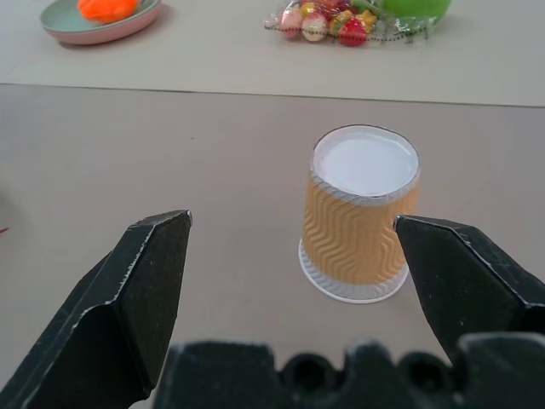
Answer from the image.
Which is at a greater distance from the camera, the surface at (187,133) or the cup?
the surface at (187,133)
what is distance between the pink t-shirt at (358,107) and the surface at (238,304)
not in the image
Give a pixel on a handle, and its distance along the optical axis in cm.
not in the image
